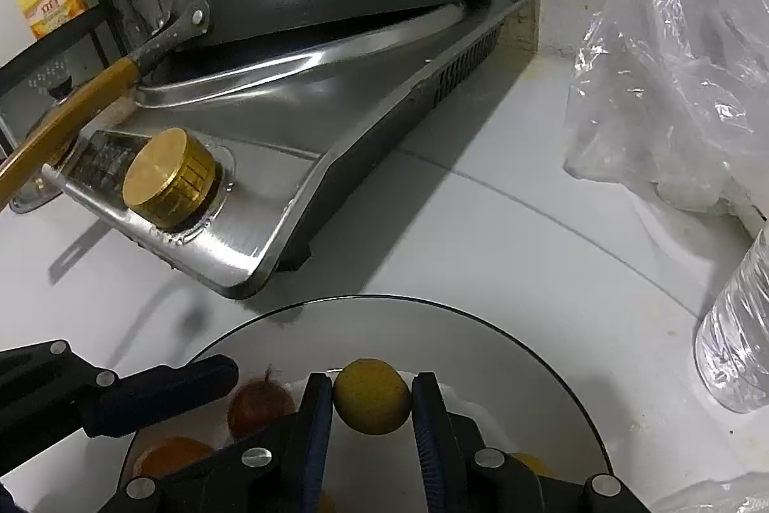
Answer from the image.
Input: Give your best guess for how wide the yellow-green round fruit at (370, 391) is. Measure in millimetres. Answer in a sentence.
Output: The width of the yellow-green round fruit at (370, 391) is 23 mm.
